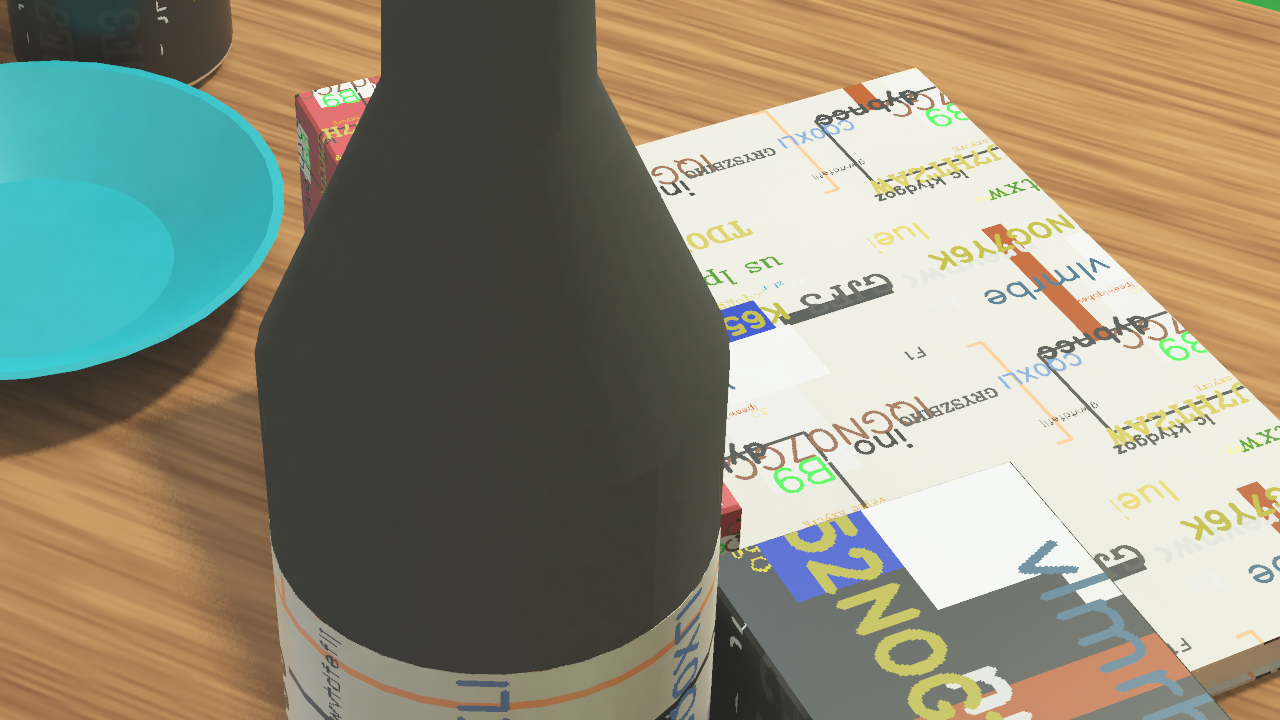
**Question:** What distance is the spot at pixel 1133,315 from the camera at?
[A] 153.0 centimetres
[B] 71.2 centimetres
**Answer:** [B]

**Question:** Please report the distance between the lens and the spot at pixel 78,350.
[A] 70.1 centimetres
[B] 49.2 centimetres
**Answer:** [A]

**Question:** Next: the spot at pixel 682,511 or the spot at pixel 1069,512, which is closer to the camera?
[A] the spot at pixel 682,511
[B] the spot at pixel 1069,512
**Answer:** [A]

